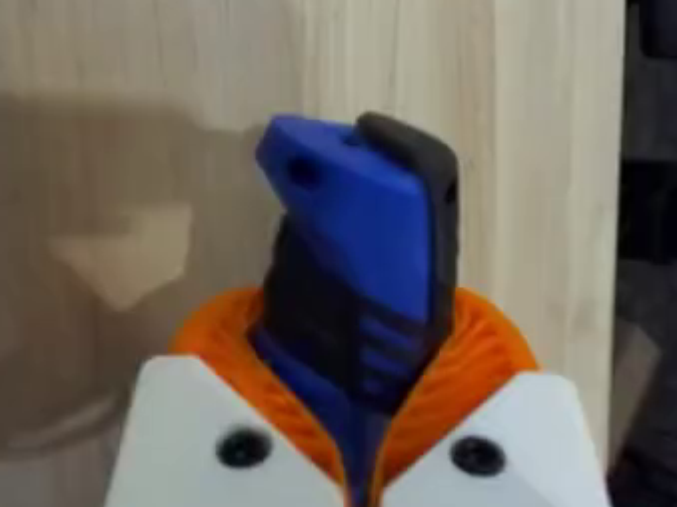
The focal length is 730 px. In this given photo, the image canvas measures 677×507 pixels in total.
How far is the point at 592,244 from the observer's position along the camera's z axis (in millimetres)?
416

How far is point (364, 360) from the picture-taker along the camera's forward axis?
16.9cm

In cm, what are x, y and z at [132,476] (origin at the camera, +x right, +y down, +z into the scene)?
(-3.7, 4.0, 13.0)

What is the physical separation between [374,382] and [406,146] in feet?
0.179

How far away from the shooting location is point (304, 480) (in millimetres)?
129

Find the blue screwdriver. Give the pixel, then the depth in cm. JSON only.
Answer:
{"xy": [338, 196], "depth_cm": 16.3}

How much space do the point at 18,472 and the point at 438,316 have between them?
0.464 feet

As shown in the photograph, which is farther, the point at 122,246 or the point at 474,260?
the point at 474,260

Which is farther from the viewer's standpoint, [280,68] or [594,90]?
[594,90]

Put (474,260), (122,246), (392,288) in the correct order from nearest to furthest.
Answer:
1. (392,288)
2. (122,246)
3. (474,260)

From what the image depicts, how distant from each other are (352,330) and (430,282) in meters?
0.021

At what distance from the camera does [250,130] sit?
0.808 ft

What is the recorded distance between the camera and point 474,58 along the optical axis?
310 millimetres

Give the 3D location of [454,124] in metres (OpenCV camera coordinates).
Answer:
(0.050, -0.055, 0.313)

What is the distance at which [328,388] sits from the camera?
0.556ft

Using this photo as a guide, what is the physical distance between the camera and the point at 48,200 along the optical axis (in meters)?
0.208

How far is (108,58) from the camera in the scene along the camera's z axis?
0.685 ft

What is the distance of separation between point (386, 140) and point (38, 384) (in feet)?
0.431
